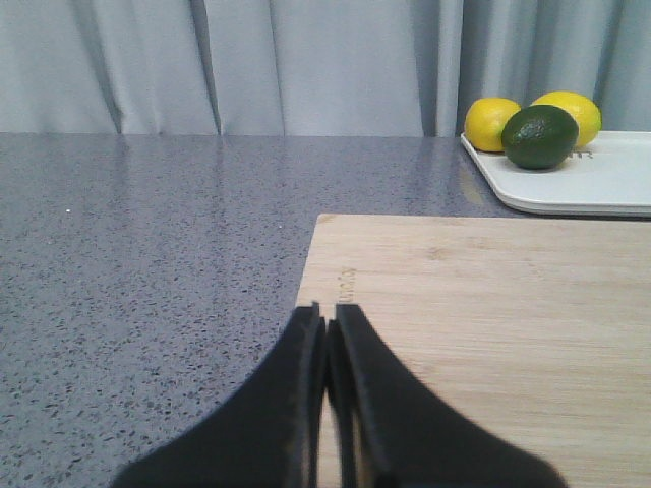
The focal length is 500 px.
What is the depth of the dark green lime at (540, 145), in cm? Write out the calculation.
Physical span ≈ 6.5 cm
Opposite edges: (540, 105), (540, 169)
Apparent span = 169 - 105 = 64 px
Distance = focal length × physical span / apparent span = 500 × 6.5 / 64 = 50.8 cm
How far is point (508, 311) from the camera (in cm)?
25.6
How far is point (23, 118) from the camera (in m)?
0.70
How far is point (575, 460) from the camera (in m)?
0.17
